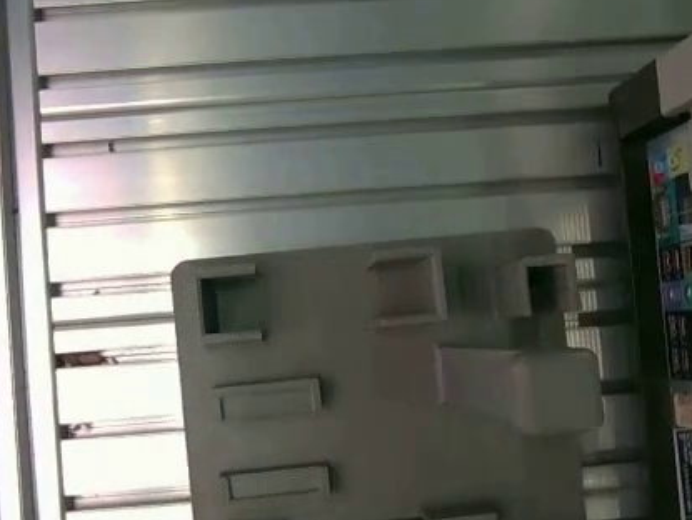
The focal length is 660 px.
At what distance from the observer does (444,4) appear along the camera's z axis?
398 millimetres

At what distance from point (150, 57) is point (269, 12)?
73 millimetres

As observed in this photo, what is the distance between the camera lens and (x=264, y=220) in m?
0.373

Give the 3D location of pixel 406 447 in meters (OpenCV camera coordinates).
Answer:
(0.032, 0.103, 0.361)

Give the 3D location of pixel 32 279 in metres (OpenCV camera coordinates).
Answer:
(-0.174, 0.010, 0.352)

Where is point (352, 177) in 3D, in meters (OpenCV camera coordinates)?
(0.003, -0.046, 0.381)

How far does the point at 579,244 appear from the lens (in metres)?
0.393

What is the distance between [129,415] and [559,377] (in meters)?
0.232

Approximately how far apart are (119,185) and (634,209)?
28.5 centimetres

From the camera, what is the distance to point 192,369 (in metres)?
0.350

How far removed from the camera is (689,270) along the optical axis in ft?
1.159

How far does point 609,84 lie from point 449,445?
228 millimetres

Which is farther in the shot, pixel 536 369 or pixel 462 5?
pixel 462 5

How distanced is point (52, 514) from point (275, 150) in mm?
238

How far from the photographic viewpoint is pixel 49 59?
36.7 centimetres

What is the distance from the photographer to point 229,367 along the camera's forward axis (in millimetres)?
353

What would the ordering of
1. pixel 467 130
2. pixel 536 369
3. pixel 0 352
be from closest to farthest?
1. pixel 536 369
2. pixel 0 352
3. pixel 467 130

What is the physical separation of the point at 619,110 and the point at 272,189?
0.641 feet

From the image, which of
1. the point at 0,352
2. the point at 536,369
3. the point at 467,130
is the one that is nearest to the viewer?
the point at 536,369

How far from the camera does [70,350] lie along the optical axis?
35.3 centimetres

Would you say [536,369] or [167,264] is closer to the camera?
[536,369]

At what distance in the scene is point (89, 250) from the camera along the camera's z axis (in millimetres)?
359
